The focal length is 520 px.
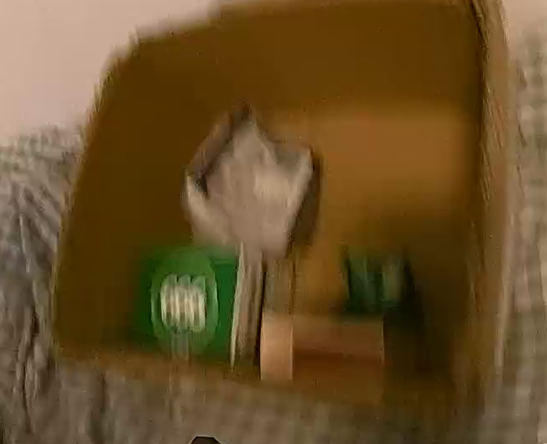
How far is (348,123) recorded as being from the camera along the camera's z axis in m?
0.383

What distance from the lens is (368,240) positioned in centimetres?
34.1

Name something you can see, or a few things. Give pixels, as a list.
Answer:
- packet [252, 193]
- green box [184, 299]
- cylinder [322, 349]

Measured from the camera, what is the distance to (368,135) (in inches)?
14.73

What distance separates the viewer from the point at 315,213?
0.364m

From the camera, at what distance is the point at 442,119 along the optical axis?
355mm

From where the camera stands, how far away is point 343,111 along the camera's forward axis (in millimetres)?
386

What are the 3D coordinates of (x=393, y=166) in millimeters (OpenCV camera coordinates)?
(83, -41, 358)

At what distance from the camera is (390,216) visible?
0.343 meters

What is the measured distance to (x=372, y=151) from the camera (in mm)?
368
